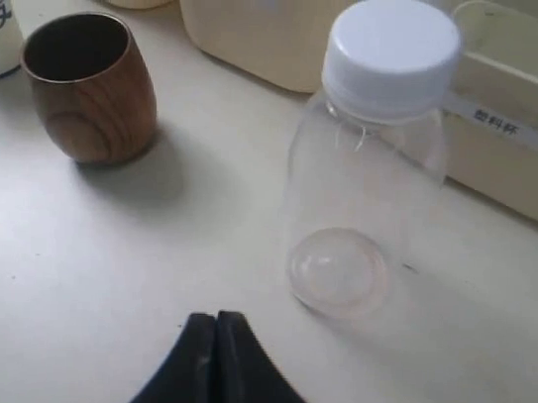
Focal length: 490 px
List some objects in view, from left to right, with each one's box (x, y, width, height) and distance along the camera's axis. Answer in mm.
brown wooden cup: [21, 13, 136, 151]; 271 mm
beige storage box: [180, 0, 176, 93]; 326 mm
clear plastic bottle: [285, 0, 176, 317]; 171 mm
beige storage box: [445, 1, 93, 218]; 249 mm

